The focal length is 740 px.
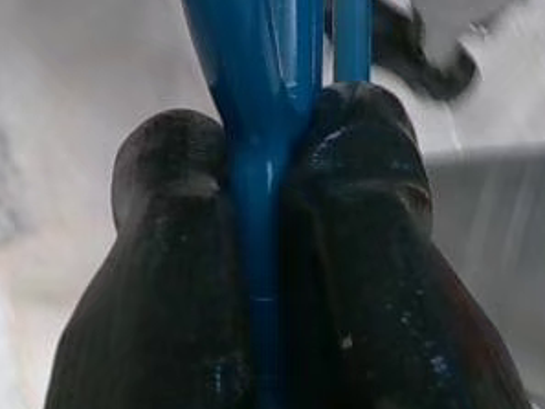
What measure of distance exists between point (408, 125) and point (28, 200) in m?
0.66

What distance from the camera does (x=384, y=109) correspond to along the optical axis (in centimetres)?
9.5

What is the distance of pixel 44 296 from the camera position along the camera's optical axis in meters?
0.70

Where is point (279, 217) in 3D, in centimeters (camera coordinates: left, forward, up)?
(-0.1, 8.1, -0.1)

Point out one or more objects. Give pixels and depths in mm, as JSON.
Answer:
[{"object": "blue bar", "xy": [228, 13], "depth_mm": 71}]

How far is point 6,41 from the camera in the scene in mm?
709

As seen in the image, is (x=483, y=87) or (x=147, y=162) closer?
(x=147, y=162)

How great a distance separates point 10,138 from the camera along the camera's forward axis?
702mm

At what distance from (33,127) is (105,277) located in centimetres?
68.0

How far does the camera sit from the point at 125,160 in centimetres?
9.5

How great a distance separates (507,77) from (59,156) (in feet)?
1.67

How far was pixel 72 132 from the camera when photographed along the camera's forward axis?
28.28 inches

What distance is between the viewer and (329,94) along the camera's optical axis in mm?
99

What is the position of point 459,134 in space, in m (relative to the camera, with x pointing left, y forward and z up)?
(-0.207, 0.838, 0.078)

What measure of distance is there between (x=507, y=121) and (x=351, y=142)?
815 millimetres

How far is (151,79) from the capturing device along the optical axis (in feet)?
2.45
